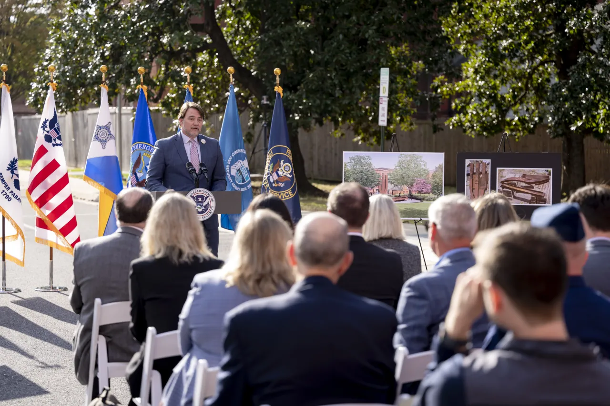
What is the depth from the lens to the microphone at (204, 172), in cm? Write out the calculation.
Opposite edges: (201, 162), (208, 183)
Physical span parallel to the image plane ≈ 21.9 cm
Apparent span = √((208 − 201)² + (183 − 162)²) = 22 px
Focal length ≈ 1510 px
Distance = focal length × physical span ÷ apparent span = 1510 × 21.9 ÷ 22 = 1503.1 cm
